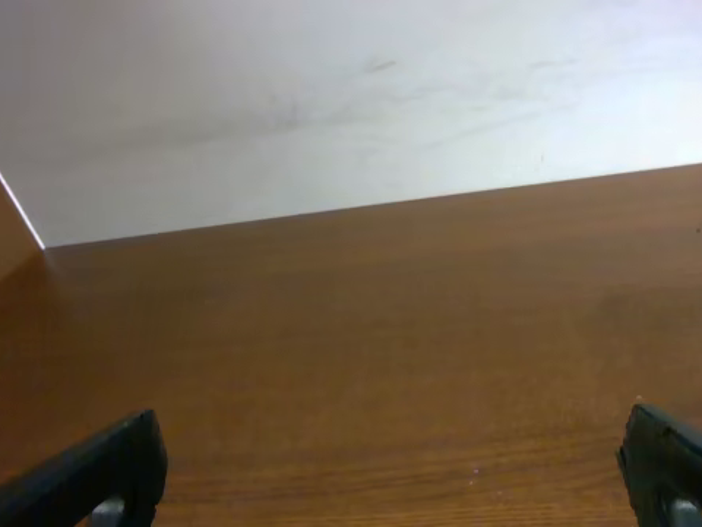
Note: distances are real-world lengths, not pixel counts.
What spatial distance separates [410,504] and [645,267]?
29.9cm

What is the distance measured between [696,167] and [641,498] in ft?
2.042

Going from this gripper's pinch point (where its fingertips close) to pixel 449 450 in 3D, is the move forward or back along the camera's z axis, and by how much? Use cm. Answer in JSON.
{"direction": "forward", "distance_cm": 19.1}

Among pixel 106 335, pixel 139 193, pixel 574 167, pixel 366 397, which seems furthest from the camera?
pixel 139 193

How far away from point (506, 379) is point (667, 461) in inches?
10.20

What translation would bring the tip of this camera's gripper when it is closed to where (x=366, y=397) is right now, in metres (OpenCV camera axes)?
(0.003, 0.062, 0.245)

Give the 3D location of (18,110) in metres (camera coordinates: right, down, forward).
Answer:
(-0.419, -0.194, 0.640)

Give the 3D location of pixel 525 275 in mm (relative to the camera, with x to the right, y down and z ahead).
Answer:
(162, 11, 427)

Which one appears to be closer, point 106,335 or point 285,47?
point 106,335

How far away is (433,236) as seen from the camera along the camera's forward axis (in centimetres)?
53.1

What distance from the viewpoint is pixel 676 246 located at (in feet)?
1.371

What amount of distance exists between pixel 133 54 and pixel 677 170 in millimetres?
678

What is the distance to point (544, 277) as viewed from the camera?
0.418m

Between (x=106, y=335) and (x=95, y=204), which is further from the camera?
(x=95, y=204)

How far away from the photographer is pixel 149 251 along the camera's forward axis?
64.9 centimetres

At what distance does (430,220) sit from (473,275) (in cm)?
13.9

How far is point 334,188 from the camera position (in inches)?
25.07

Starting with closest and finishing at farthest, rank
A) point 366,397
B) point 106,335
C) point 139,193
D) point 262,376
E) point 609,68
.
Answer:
point 366,397, point 262,376, point 106,335, point 609,68, point 139,193

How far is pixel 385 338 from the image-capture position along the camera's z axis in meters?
0.391

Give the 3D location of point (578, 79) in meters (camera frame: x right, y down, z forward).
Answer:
(0.266, -0.215, 0.531)

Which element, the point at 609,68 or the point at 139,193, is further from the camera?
the point at 139,193

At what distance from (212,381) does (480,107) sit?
0.424 m

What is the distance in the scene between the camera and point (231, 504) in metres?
0.289

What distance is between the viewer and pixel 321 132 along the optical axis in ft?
1.978

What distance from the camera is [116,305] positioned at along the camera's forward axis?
53.7cm

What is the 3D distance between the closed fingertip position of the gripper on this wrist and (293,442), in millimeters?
244

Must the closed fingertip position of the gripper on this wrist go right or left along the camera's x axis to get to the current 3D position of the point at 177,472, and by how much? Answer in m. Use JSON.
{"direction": "left", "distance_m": 0.120}
